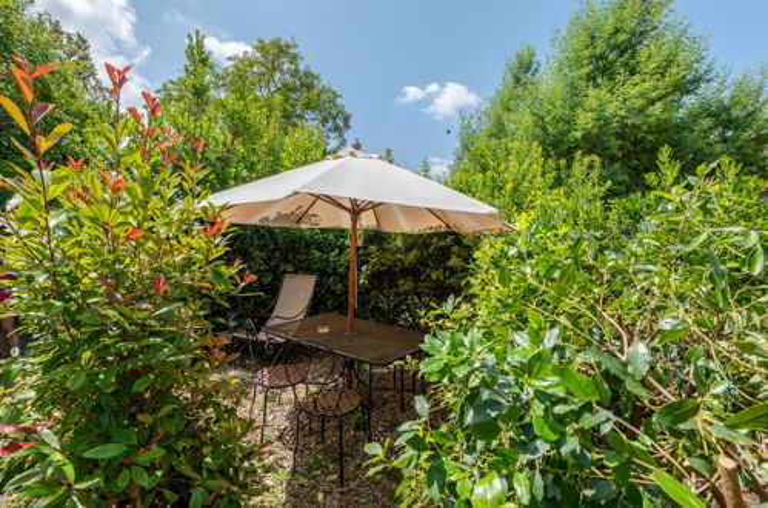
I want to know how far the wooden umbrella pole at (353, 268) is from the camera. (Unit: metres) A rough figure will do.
~3.54 m

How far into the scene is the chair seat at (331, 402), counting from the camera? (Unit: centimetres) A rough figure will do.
~273 cm

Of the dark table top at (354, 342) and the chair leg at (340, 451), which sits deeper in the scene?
the dark table top

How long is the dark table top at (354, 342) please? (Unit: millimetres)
~1302 mm

